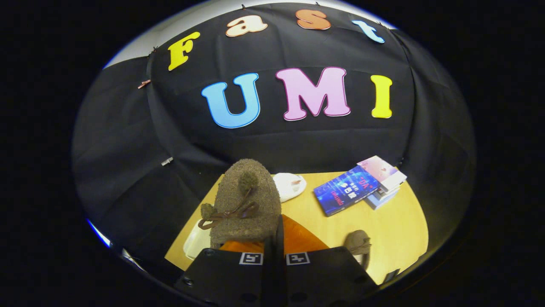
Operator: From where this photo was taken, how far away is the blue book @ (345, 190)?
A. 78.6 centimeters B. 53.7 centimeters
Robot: B
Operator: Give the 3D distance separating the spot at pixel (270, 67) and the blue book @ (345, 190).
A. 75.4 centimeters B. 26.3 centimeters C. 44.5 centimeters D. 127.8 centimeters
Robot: A
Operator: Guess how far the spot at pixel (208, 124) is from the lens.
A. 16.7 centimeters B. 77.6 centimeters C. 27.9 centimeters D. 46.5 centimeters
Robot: B
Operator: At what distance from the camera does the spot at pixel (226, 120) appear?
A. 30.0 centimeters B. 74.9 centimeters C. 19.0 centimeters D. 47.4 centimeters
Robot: B
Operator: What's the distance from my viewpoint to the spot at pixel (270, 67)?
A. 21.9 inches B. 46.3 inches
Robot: A
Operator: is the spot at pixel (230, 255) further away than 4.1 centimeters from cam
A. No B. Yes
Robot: B
